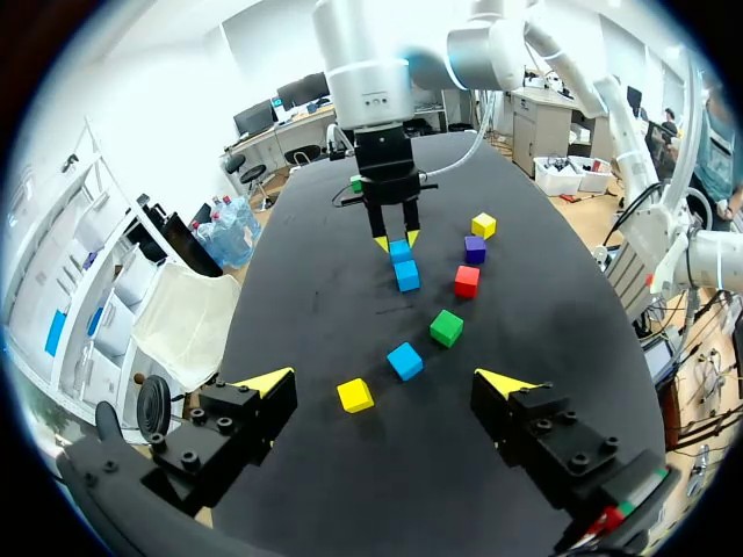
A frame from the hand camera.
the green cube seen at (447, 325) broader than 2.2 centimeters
Yep
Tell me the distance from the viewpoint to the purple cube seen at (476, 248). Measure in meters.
The purple cube seen at (476, 248) sits 0.344 meters from the camera.
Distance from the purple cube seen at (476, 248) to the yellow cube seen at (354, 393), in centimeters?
Taking depth into account, the yellow cube seen at (354, 393) and the purple cube seen at (476, 248) are 26.2 centimeters apart.
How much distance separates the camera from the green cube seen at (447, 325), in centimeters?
Measured from the camera, the green cube seen at (447, 325) is 28.3 centimeters away.
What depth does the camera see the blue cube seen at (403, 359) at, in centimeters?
Measured from the camera, the blue cube seen at (403, 359) is 26.9 centimeters away.
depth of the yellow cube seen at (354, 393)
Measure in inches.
The distance from the camera to the yellow cube seen at (354, 393) is 10.0 inches.
